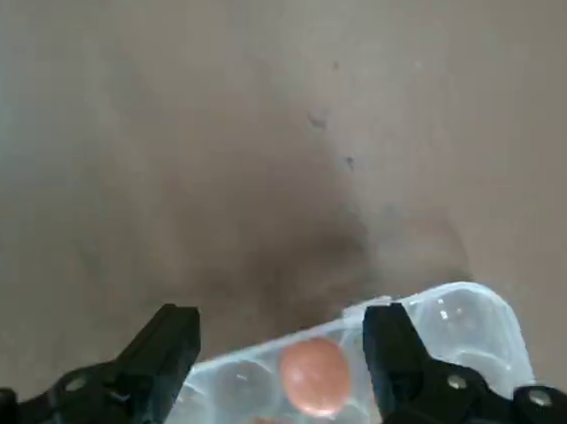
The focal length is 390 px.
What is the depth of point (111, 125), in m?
0.25
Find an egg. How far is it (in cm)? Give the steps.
Position in the image: (313, 365)
Opposite edges: (284, 389), (349, 367)
Apparent size = sqrt((349 - 284)^2 + (389 - 367)^2) = 69 px
Actual size: about 4.2 cm
Depth = focal length * actual size / apparent size = 390 * 4.2 / 69 = 23.7 cm
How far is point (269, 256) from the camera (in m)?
0.26
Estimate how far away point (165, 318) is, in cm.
11.8
